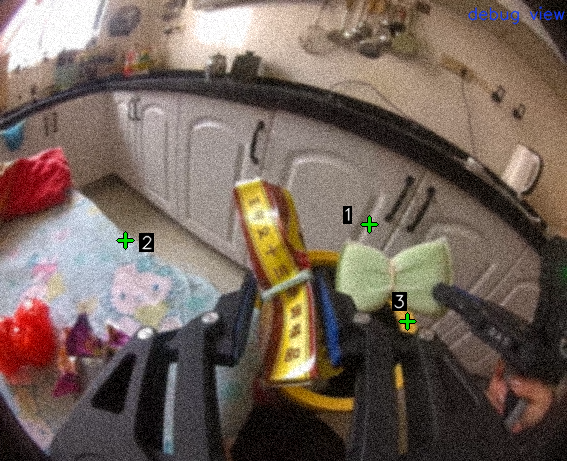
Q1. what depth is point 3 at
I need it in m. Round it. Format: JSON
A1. {"estimate_m": 0.29}

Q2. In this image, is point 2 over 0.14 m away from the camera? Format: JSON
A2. {"estimate": true}

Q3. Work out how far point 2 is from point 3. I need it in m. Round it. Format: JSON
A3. {"estimate_m": 0.44}

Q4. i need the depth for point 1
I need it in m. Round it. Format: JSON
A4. {"estimate_m": 0.53}

